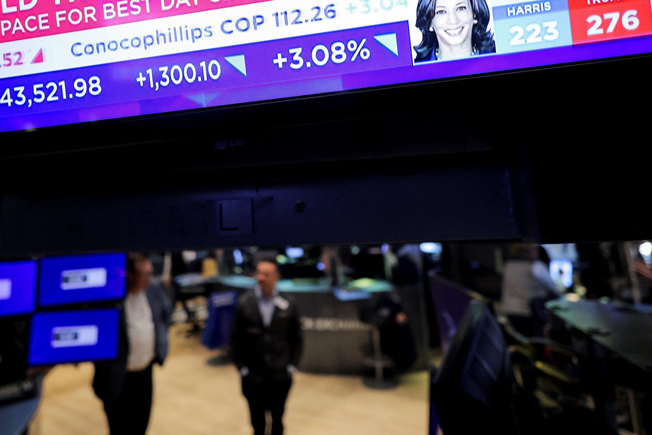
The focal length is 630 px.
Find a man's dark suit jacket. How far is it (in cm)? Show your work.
Position in the image: (117, 366)
Endpoints: (98, 397), (167, 297)
Apparent size = sqrt((167 - 98)^2 + (397 - 297)^2) = 121 px
Physical size ≈ 73.9 cm
Distance = focal length * physical size / apparent size = 630 * 73.9 / 121 = 384.8 cm
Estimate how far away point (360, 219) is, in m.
1.263
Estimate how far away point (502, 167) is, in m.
1.242
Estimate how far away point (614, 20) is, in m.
1.123
